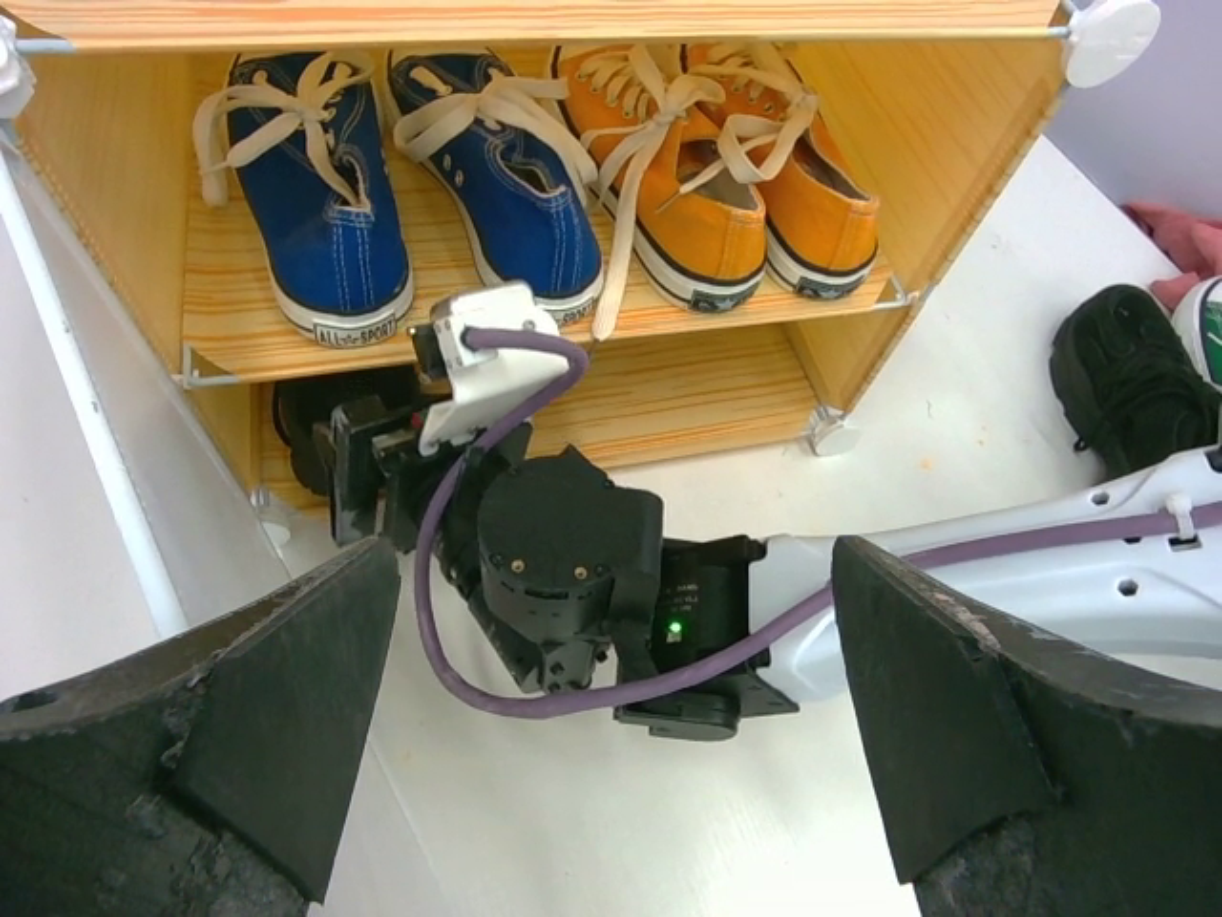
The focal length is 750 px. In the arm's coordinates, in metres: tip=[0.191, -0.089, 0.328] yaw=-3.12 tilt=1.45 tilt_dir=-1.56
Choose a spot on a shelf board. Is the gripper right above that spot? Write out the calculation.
Shelf board: at (732, 390)
Where the gripper would land: (545, 797)
Error right in the image ≈ 0.125 m
Error up in the image ≈ 0.281 m
Image right, in the arm's axes = (cos(yaw), sin(yaw)) = (cos(-3.12), sin(-3.12)) = (-1.000, -0.022)
Image up, in the arm's axes = (-sin(yaw), cos(yaw)) = (0.022, -1.000)
Move = error right × image right + error up × image up = 0.125 × (-1.000, -0.022) + 0.281 × (0.022, -1.000) = (-0.119, -0.284) m
Goal = tip + move = (0.191, -0.089) + (-0.119, -0.284) = (0.072, -0.373) m
Distance to move = √((-0.119)² + (-0.284)²) = 0.308 m
Lined up (within 0.02 m)? 0.308 ≥ 0.02, so no
